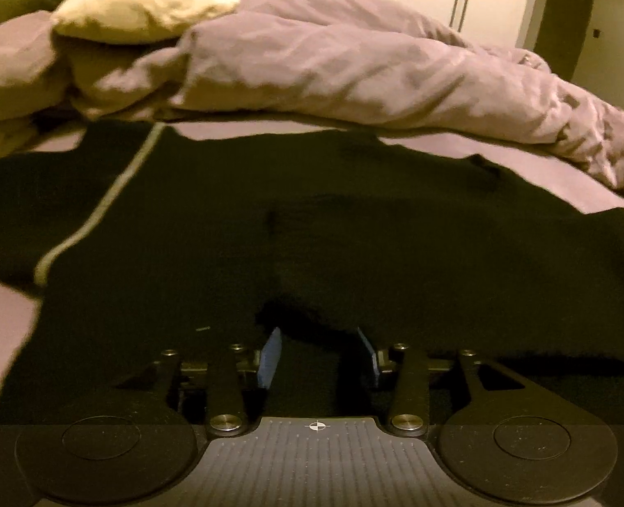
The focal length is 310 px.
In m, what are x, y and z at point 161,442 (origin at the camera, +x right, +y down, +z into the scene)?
(-0.032, 0.039, 0.050)

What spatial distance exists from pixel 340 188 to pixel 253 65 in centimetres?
21.7

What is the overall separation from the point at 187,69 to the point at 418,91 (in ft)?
1.008

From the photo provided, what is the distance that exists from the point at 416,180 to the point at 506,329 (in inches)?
6.66

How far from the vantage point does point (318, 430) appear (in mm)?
60

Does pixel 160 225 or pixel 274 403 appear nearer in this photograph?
pixel 274 403

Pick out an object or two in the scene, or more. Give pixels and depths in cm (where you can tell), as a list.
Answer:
- rumpled purple duvet (356,70): 34.1 cm
- black knit sweater (356,243): 19.9 cm
- folded sleeve cuff (298,316): 15.2 cm
- yellowish pillow (143,8)

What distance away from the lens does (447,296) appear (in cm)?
16.7

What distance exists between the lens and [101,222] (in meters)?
0.187

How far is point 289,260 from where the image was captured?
0.187 meters

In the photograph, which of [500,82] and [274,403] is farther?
[500,82]

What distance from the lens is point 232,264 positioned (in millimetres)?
183

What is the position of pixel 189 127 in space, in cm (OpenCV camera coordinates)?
(-15.9, -16.3, 35.1)

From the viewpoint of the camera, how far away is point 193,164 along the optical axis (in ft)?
0.824

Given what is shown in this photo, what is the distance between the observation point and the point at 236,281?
0.575ft

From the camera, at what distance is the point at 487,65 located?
35.4 cm

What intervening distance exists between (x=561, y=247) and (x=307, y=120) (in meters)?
0.333

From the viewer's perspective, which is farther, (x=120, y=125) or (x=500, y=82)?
(x=500, y=82)
